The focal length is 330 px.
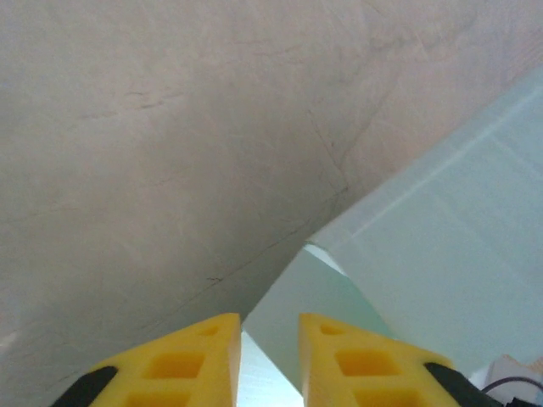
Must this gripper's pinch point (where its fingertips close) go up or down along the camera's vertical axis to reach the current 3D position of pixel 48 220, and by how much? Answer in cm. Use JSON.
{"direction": "up", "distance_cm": 3.0}

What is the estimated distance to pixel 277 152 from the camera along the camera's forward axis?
157 millimetres

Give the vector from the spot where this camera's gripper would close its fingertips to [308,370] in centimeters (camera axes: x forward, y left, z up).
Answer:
(-1.9, -0.8, -0.2)

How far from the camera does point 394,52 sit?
20.3 centimetres

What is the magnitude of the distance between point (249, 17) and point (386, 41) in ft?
0.339

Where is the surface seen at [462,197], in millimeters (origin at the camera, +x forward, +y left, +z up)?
(97, -58, 2)

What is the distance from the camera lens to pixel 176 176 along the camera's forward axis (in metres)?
0.126

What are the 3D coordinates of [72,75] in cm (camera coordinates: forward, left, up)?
(9.7, 5.7, 3.8)

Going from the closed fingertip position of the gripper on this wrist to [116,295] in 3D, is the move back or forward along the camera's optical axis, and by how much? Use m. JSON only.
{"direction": "forward", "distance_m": 0.028}

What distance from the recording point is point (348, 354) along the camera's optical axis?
2.74 inches

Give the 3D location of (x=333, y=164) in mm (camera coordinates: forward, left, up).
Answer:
(187, -37, 22)

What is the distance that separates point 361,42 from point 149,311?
0.171 m

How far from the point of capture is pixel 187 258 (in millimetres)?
137

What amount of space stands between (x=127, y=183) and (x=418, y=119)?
0.212 meters

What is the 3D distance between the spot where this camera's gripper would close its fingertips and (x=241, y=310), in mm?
75

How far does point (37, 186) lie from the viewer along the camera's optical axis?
0.097m

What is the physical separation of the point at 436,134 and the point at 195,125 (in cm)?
21.9

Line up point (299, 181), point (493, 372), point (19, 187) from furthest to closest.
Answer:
point (493, 372) → point (299, 181) → point (19, 187)

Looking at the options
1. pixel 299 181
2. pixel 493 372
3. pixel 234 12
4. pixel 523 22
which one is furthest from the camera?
pixel 493 372

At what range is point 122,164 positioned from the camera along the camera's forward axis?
0.112 m

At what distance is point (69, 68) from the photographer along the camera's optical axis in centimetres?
9.6

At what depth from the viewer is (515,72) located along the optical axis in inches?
14.52

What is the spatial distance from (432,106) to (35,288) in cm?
26.9

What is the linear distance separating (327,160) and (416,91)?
10.3 cm

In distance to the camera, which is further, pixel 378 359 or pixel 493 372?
pixel 493 372

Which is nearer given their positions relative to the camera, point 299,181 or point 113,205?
point 113,205
